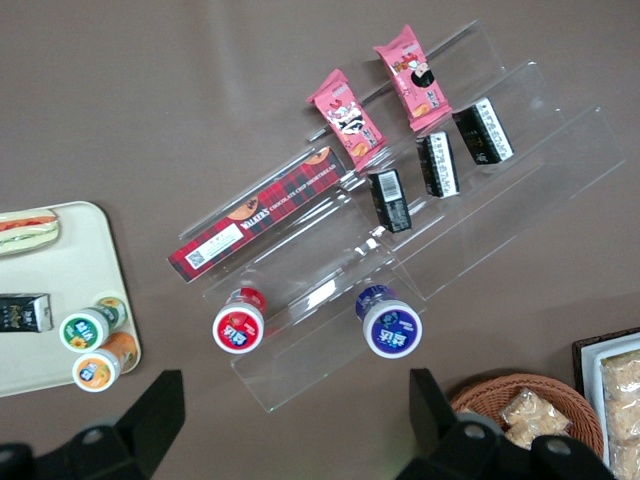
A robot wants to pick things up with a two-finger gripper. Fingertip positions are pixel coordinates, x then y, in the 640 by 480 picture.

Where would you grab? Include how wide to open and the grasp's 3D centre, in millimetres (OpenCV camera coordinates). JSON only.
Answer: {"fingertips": [[311, 118], [374, 120]], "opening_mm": 87, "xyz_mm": [26, -165, 525]}

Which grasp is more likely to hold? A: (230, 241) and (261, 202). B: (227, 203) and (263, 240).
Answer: B

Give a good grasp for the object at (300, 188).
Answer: [[244, 193], [273, 233]]

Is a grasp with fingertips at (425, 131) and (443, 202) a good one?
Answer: Yes

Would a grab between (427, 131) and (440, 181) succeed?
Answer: No

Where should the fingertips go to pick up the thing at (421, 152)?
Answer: [[411, 174], [457, 158]]

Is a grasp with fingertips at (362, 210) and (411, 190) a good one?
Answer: Yes

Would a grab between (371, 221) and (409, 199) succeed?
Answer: Yes

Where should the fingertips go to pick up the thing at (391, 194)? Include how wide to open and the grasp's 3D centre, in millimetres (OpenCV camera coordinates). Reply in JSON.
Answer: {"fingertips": [[367, 206], [406, 192]], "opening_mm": 50, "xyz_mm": [75, -50, 466]}

